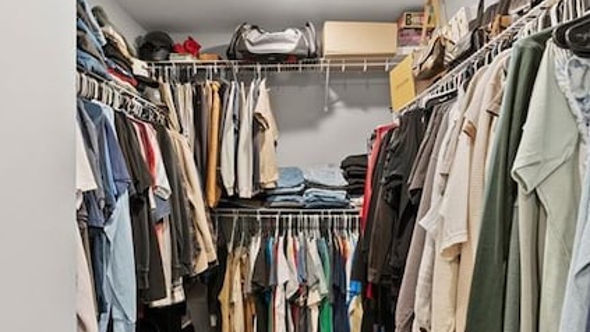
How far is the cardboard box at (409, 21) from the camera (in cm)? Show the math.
Opposite edges: (398, 19), (424, 19)
Real size ≈ 17.7 cm
Apparent size = 424 − 398 = 26 px
Focal length ≈ 350 px
Depth = focal length × real size / apparent size = 350 × 17.7 / 26 = 238.3 cm
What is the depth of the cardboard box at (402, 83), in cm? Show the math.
Opposite edges: (411, 54), (394, 112)
Real size ≈ 33.5 cm
Apparent size = √((411 − 394)² + (112 − 54)²) = 60 px
Depth = focal length × real size / apparent size = 350 × 33.5 / 60 = 195.4 cm
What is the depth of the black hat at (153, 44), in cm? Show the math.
Opposite edges: (137, 46), (174, 46)
Real size ≈ 25.0 cm
Apparent size = 174 − 137 = 37 px
Depth = focal length × real size / apparent size = 350 × 25.0 / 37 = 236.5 cm
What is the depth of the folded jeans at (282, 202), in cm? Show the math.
Opposite edges: (266, 201), (303, 202)
Real size ≈ 24.7 cm
Apparent size = √((303 − 266)² + (202 − 201)²) = 37 px
Depth = focal length × real size / apparent size = 350 × 24.7 / 37 = 233.6 cm
